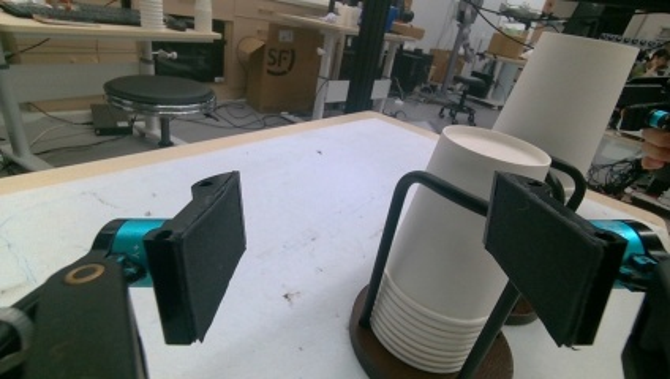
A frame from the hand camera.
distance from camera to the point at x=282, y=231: 314 millimeters
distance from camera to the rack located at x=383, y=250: 189 millimeters
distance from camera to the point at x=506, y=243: 88 millimeters
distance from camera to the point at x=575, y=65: 198 millimeters
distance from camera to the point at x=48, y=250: 245 millimeters
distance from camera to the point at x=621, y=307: 306 millimeters
